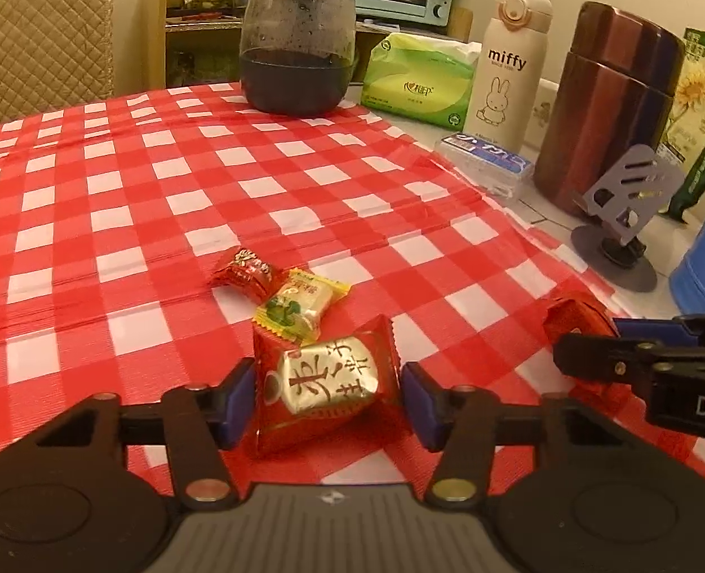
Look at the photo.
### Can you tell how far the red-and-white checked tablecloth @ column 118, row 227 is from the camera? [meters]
0.235 m

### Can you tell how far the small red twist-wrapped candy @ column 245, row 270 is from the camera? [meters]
0.201 m

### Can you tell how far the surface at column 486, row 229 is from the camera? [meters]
0.291 m

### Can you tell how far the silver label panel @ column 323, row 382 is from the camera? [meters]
0.139 m

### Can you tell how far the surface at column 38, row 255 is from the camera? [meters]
0.202 m

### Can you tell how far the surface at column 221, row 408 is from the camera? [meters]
0.101 m

